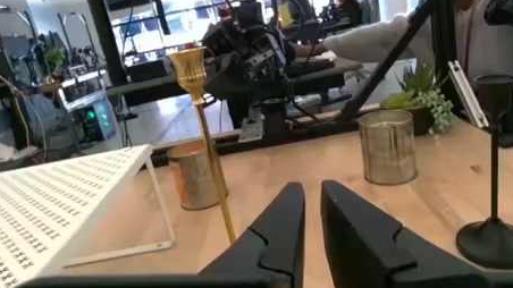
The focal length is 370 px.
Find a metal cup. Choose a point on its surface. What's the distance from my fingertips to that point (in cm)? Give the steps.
Where the fingertips would meet: at (307, 193), depth ≈ 11.0 cm
Metal cup: at (387, 125), depth ≈ 49.7 cm
Forward = object depth - fingertip depth = 49.7 - 11.0 = 38.7 cm
Right of the fingertips ≈ 14.5 cm
Down from the fingertips ≈ -2.5 cm
Total distance = sqrt(forward^2 + right^2 + down^2) = sqrt(38.7^2 + 14.5^2 + (-2.5)^2) = 41.4 cm
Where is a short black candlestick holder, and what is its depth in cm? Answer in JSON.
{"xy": [495, 244], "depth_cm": 35.3}
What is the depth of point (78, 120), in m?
4.359
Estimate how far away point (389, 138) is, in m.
0.502
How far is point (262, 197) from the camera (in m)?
0.560
